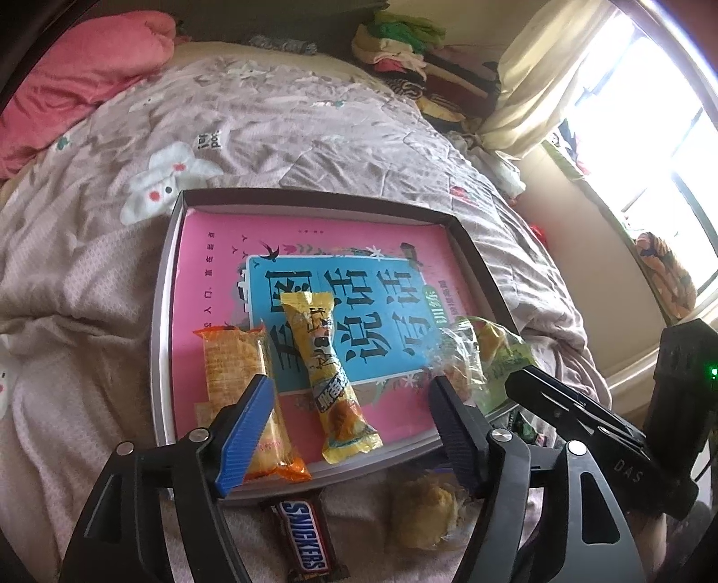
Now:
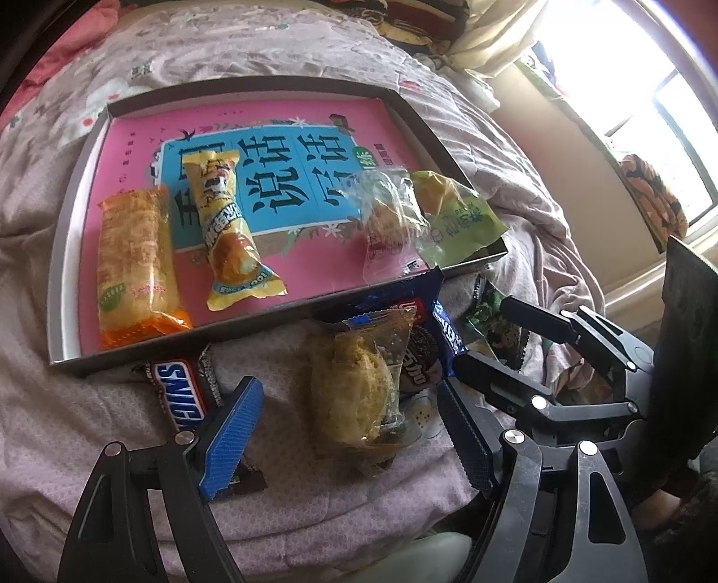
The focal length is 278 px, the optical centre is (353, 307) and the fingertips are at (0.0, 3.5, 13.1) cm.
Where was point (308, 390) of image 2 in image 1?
[391, 511]
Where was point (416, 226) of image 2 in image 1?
[479, 386]
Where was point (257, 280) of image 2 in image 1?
[361, 436]
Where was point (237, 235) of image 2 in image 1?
[349, 402]
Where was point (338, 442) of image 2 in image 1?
[413, 547]
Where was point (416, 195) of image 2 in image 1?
[480, 356]
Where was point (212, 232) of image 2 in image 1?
[327, 396]
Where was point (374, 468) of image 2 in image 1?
[428, 559]
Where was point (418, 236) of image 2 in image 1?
[477, 391]
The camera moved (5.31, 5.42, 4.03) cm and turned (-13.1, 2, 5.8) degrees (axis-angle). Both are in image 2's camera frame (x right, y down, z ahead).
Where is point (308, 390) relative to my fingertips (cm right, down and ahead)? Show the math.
Same point in image 1: (391, 511)
Lens distortion: too large to triangulate
Estimated depth ≈ 13.7 cm
Right of the camera ≈ -2.3 cm
Down from the camera ≈ 4.3 cm
From the fingertips = (right, down, depth) - fingertips = (-2.3, 4.3, 13.7) - (0.0, 3.5, 13.1) = (-2.3, 0.8, 0.6) cm
Between the fingers? maybe
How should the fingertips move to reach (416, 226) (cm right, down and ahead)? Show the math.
Same point in image 1: (479, 386)
Lens distortion: too large to triangulate
Estimated depth ≈ 15.9 cm
Right of the camera ≈ 3.8 cm
Down from the camera ≈ -4.9 cm
From the fingertips = (right, down, depth) - fingertips = (3.8, -4.9, 15.9) - (0.0, 3.5, 13.1) = (3.8, -8.4, 2.8) cm
Between the fingers? no
